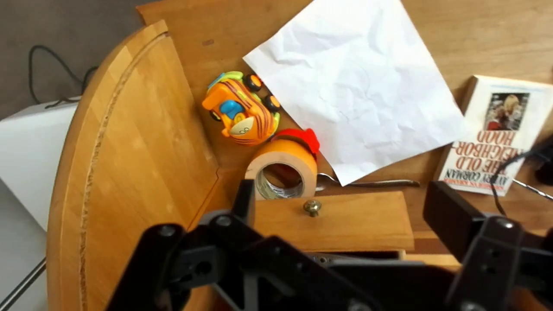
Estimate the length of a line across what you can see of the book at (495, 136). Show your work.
True size ≈ 18.1 cm
Opposite edges: (475, 192), (516, 80)
Apparent size = √((516 − 475)² + (192 − 80)²) = 119 px
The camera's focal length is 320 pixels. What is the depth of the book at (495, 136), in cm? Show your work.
Distance from the camera = focal length × true size ÷ apparent size = 320 × 18.1 ÷ 119 = 48.7 cm
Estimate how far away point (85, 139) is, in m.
0.323
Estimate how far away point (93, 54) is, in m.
1.373
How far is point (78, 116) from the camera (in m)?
0.329
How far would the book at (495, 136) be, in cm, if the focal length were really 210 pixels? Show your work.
Distance from the camera = focal length × true size ÷ apparent size = 210 × 18.1 ÷ 119 = 31.9 cm
